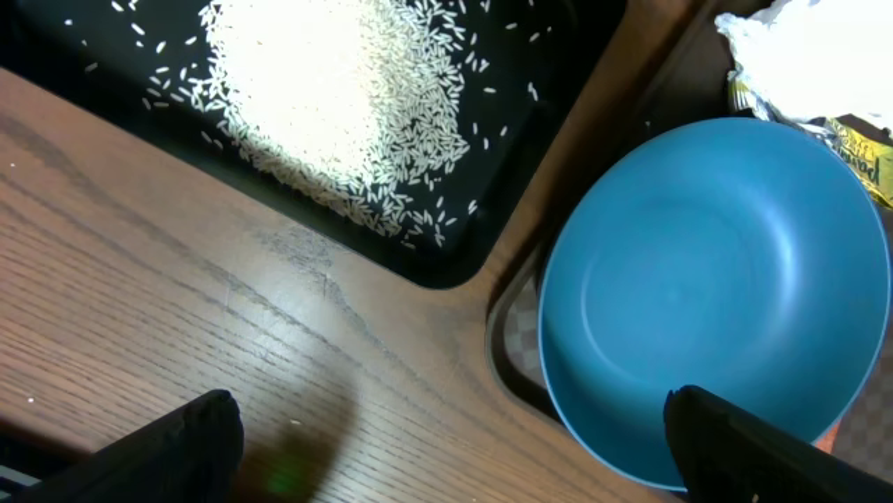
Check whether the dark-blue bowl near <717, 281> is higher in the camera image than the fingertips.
yes

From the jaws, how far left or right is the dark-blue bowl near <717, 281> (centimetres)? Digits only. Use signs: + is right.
+16.9

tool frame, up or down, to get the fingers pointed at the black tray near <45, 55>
up

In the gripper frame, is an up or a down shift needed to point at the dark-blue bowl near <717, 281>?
down

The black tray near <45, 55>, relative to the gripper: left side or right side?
left

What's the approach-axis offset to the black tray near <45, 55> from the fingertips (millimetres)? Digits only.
168

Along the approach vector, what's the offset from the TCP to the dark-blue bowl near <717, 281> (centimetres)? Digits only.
17.6

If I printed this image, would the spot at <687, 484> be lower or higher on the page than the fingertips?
lower

